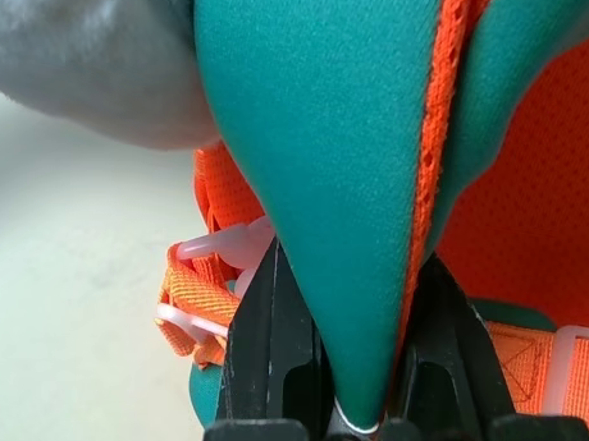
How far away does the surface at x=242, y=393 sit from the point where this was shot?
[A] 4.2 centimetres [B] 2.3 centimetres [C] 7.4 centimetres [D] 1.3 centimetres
[C]
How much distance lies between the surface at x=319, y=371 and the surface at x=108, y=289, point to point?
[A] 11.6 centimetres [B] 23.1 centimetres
[B]
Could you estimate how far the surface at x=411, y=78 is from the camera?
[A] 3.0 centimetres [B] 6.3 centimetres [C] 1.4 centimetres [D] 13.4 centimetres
[B]
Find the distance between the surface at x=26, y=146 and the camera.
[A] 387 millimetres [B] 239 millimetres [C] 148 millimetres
[A]
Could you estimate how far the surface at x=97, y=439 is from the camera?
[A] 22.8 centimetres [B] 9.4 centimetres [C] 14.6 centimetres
[A]
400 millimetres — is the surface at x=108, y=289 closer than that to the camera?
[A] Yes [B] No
[A]
